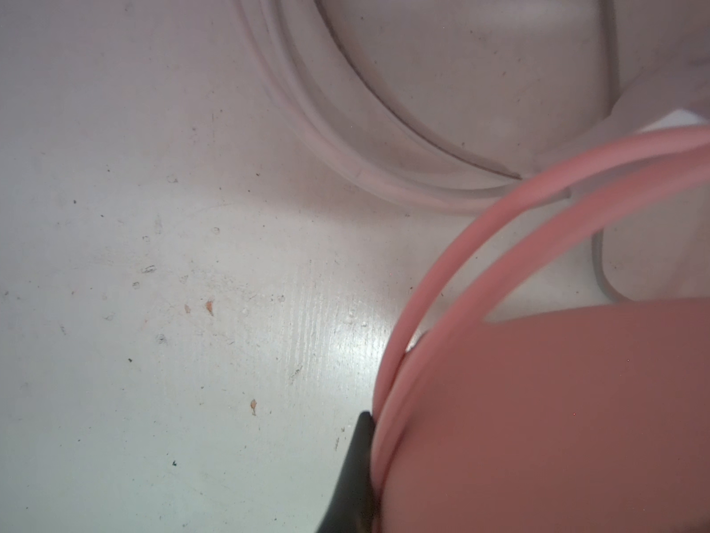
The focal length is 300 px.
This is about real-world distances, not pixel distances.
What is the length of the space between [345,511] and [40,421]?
24.0cm

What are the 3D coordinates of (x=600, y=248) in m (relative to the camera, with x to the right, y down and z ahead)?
(0.130, -0.009, 0.147)

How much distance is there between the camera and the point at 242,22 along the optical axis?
0.429 ft

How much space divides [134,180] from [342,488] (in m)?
0.160

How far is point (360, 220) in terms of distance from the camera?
0.498 ft

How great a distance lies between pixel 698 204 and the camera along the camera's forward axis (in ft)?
0.450

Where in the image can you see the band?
[597, 415]

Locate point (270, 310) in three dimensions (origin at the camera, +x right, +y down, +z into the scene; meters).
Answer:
(-0.046, 0.023, 0.169)

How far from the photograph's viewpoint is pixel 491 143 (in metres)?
0.137

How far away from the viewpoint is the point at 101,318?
17.7 cm

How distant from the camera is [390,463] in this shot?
0.068 m

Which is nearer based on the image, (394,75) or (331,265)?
(394,75)

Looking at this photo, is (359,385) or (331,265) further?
(359,385)

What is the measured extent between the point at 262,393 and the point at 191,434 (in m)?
0.056

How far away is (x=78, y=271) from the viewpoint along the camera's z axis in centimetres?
17.0

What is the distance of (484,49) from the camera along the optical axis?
0.126 metres

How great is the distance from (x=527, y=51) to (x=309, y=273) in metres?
0.141

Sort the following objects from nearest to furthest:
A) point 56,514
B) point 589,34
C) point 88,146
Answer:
1. point 589,34
2. point 88,146
3. point 56,514
